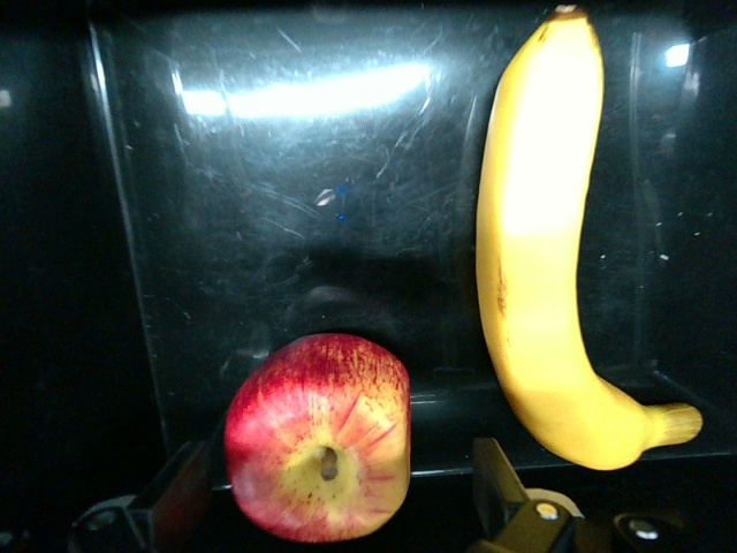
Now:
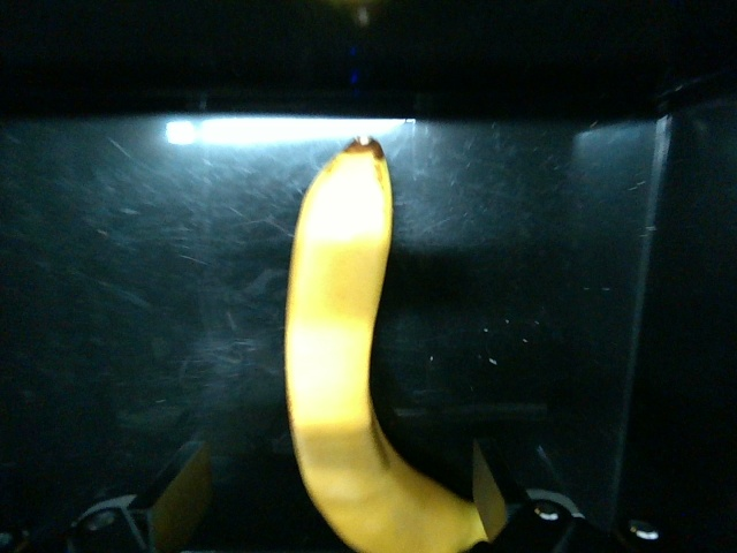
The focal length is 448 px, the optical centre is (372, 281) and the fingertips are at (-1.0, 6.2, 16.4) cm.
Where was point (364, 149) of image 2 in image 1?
[573, 16]
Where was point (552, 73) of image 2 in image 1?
out of view
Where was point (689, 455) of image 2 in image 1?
out of view
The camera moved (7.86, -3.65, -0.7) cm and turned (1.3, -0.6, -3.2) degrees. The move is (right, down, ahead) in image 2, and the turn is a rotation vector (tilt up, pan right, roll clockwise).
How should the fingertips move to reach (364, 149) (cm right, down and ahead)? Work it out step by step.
Same point in image 1: (573, 16)
Lens distortion: small
Corrected for the turn = (573, 16) rotated by (-1.3, 0.6, 3.2) degrees = (590, 40)
Disparity in x = 590 - 364 = 226 px
Pixels from centre = 590 - 372 = 218 px
Depth = (focal length · move right - pixels from centre · move ahead) / disparity = (448 · 7.86 - 218 · (-0.7)) / 226 = (3521.28 - (-152.6)) / 226 = 3673.88 / 226 = 16.3 cm
Right of the camera = (x - centre x) · depth / focal length = (364 - 372) · 16.3 / 448 = -0.3 cm
Down from the camera = (y - centre y) · depth / focal length = (149 - 281) · 16.3 / 448 = -4.8 cm
From the fingertips = (right, down, depth) - fingertips = (-0.3, -4.8, 16.3) - (-1.0, 6.2, 16.4) = (0.7, -11.0, -0.1) cm
Between the fingers? no
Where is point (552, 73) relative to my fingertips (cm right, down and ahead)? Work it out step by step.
Same point in image 1: out of view, so can't triangulate
Depth ≈ 16.3 cm
Right of the camera = (x - centre x) · depth / focal length = (552 - 372) · 16.3 / 448 = 6.5 cm
Down from the camera = (y - centre y) · depth / focal length = (73 - 281) · 16.3 / 448 = -7.6 cm
From the fingertips = (right, down, depth) - fingertips = (6.5, -7.6, 16.3) - (-1.0, 6.2, 16.4) = (7.5, -13.8, -0.1) cm
Between the fingers? no
